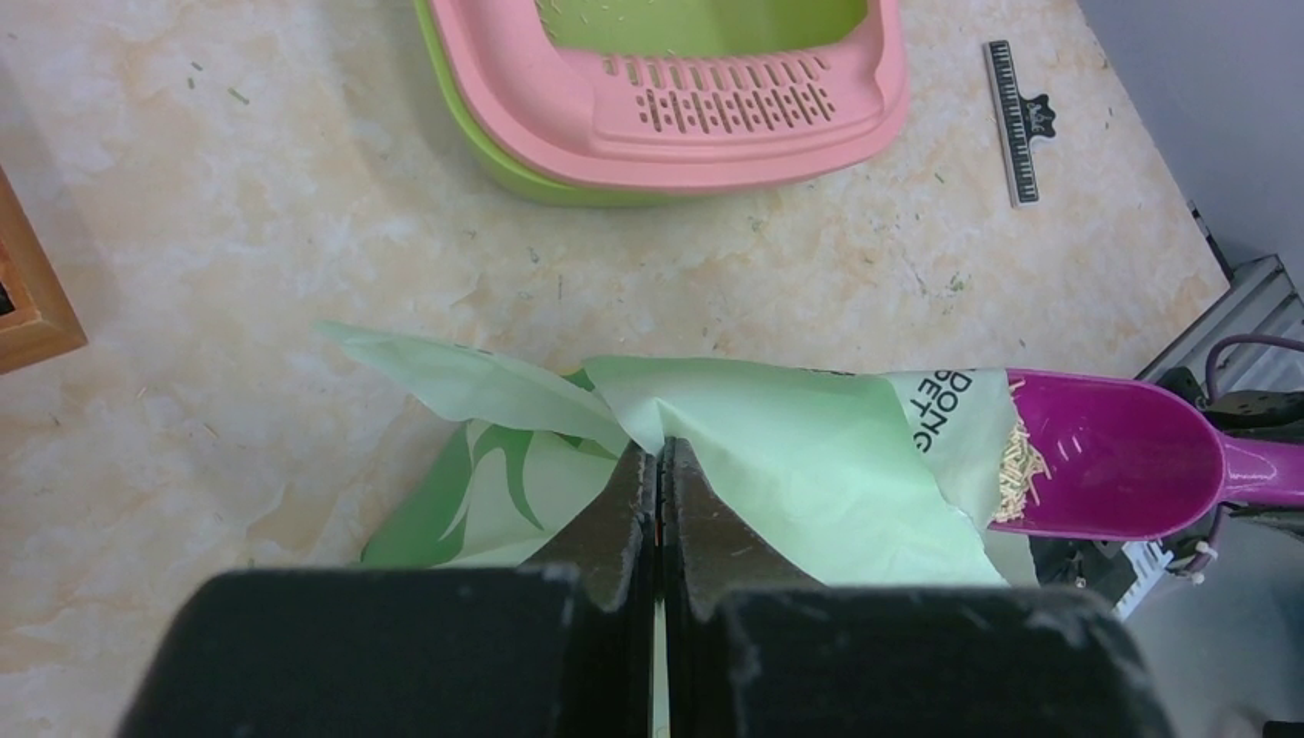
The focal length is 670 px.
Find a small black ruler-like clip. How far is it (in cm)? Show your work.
Location: (1024, 116)
Edge pixels: (999, 125), (1054, 115)
Span in the image = √((1054 - 999)² + (125 - 115)²) = 56 px
Actual span ≈ 4.6 cm
Depth = focal length · actual span / span in the image = 670 · 4.6 / 56 = 55.0 cm
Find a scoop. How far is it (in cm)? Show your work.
Location: (1143, 462)
Edge pixels: (1145, 538), (1159, 389)
Span in the image = √((1159 - 1145)² + (538 - 389)²) = 150 px
Actual span ≈ 5.3 cm
Depth = focal length · actual span / span in the image = 670 · 5.3 / 150 = 23.7 cm
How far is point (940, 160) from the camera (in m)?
0.527
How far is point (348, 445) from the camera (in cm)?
34.1
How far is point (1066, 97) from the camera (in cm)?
59.8
